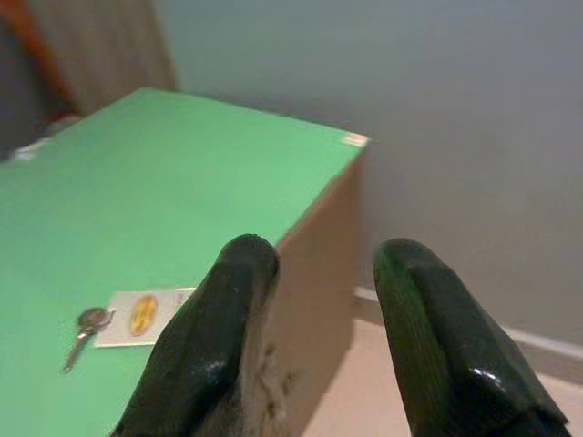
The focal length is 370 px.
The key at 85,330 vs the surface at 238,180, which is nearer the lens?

The key at 85,330

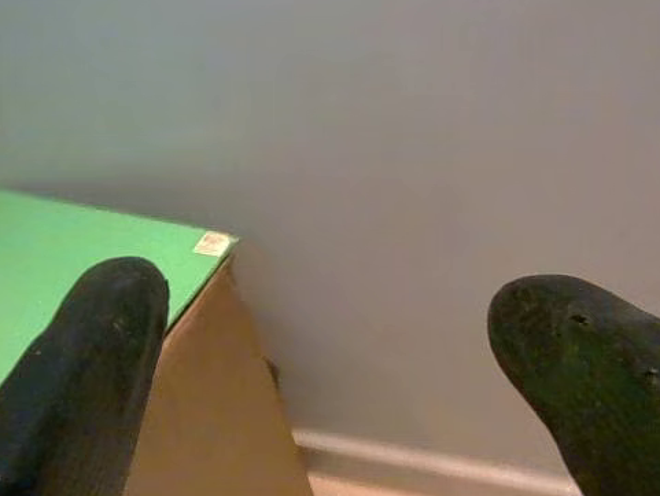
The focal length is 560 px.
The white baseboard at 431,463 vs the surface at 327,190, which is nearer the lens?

The surface at 327,190

